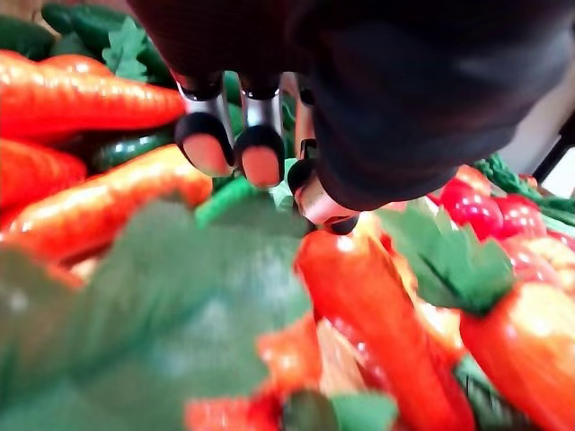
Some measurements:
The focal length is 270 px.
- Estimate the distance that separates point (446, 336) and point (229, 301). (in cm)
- about 12.8 cm
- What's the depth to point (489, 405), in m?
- about 0.140 m
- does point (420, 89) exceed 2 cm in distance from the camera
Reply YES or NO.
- YES
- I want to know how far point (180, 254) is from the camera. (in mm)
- about 135 mm
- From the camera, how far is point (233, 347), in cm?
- about 10.8 cm
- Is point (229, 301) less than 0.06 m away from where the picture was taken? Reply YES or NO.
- NO
